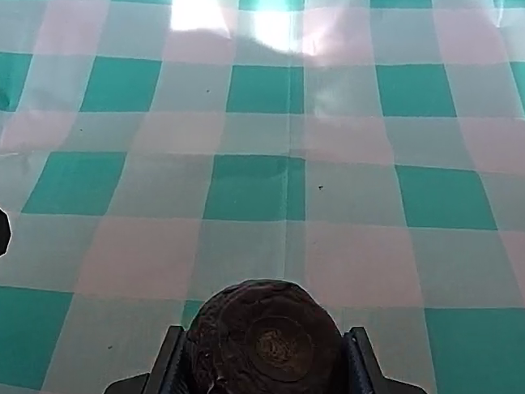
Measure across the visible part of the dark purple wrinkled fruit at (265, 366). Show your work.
Real span ≈ 3.4 cm
Edge pixels: (191, 371), (343, 361)
Apparent span = √((343 - 191)² + (371 - 361)²) = 152 px
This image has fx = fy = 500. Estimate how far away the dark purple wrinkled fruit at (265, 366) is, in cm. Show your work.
Distance from the camera = focal length · real span / apparent span = 500 · 3.4 / 152 = 11.2 cm
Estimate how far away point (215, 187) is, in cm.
29.2
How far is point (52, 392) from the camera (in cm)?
19.3
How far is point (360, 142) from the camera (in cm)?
32.6
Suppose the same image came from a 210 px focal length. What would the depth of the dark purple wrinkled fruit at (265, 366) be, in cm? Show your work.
Distance from the camera = focal length · real span / apparent span = 210 · 3.4 / 152 = 4.7 cm
